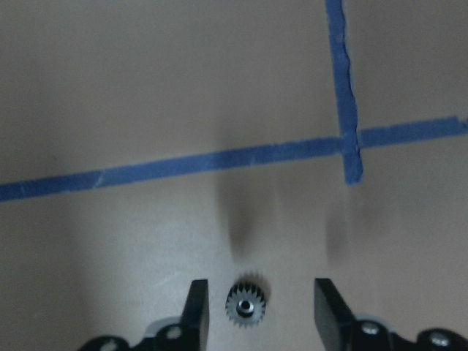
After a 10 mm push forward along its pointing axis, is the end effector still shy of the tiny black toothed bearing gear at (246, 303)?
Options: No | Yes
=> Yes
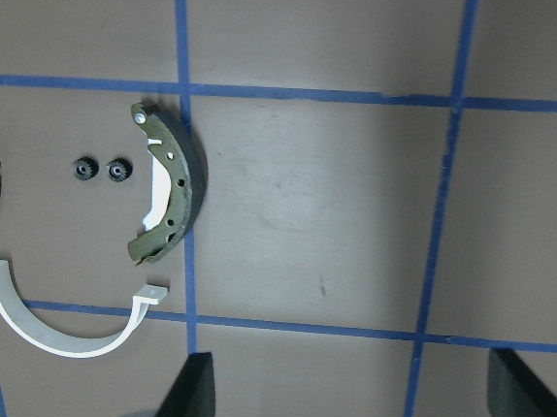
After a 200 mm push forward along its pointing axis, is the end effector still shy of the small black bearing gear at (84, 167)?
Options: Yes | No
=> Yes
